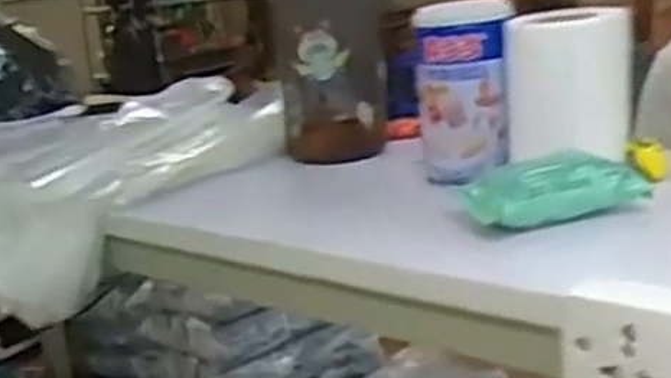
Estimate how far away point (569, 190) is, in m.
0.57
